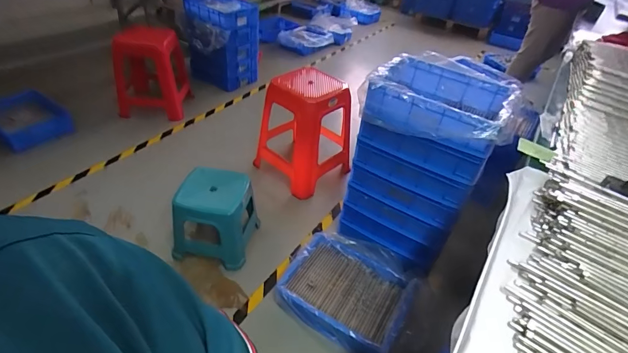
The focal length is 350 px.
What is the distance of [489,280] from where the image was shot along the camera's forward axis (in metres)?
0.53

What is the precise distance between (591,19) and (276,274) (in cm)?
214.8

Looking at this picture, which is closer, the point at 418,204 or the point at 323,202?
the point at 418,204

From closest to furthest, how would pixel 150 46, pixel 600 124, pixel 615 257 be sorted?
pixel 615 257 < pixel 600 124 < pixel 150 46

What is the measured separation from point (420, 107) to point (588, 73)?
49.5 centimetres

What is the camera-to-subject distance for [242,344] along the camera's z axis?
0.34 m

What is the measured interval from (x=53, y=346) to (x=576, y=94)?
1.25m

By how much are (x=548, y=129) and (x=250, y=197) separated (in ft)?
3.30

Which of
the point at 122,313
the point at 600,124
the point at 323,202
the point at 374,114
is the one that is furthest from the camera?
the point at 323,202

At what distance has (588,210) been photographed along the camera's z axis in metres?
0.56

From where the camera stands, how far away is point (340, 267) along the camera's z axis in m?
1.31

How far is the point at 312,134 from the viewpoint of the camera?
1.63 m

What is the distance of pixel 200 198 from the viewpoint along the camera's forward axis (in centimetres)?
126.5

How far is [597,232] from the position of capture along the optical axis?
53.9cm

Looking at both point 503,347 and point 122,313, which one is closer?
point 122,313

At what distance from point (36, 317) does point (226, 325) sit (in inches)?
7.92

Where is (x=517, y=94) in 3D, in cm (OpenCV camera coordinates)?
(61.0, -24.5, 105.6)

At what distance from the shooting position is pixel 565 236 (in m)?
0.55

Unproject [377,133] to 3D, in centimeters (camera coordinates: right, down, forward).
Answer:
(20.8, -14.1, 115.3)

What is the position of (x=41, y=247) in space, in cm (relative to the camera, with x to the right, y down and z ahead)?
(-14.0, 3.7, 18.1)

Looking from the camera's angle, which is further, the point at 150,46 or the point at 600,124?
the point at 150,46

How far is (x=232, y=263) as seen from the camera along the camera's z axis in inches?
51.92

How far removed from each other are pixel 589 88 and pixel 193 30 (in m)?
2.45
